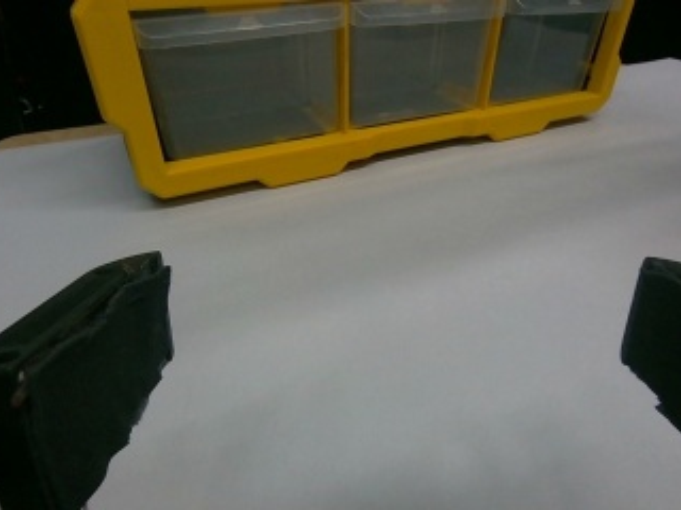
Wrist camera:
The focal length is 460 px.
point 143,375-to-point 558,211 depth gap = 203 mm
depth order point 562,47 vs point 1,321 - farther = Point 562,47
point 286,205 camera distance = 291 mm
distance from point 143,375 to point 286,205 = 218 mm
